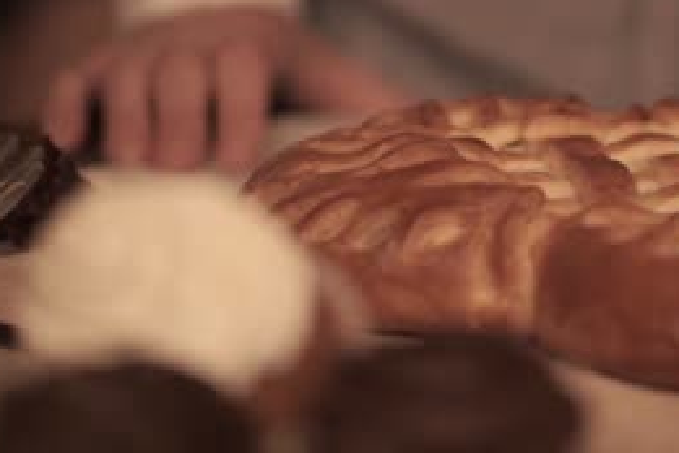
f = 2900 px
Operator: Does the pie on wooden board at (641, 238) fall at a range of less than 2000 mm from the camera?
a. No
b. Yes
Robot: b.
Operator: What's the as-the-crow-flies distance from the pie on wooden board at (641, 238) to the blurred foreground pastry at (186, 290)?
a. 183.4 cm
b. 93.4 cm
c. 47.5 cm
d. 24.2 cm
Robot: d.
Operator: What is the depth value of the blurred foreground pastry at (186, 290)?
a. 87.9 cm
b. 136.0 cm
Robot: a.
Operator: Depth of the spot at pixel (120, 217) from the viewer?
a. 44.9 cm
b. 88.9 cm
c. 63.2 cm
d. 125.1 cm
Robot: b.
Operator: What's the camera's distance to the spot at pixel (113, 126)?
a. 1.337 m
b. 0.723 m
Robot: a.
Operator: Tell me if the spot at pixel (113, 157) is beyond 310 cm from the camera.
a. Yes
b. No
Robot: b.
